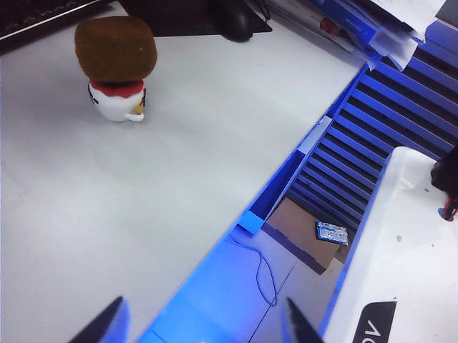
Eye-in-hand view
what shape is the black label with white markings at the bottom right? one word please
rectangular
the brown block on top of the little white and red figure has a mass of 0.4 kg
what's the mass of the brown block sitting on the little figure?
0.4 kg
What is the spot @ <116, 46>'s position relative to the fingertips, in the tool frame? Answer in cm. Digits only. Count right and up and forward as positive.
-9.4, 3.8, 23.1
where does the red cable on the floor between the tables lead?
the cable there is blue, not red
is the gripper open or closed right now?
the gripper looks open, with a gap between its two blurry fingertips.
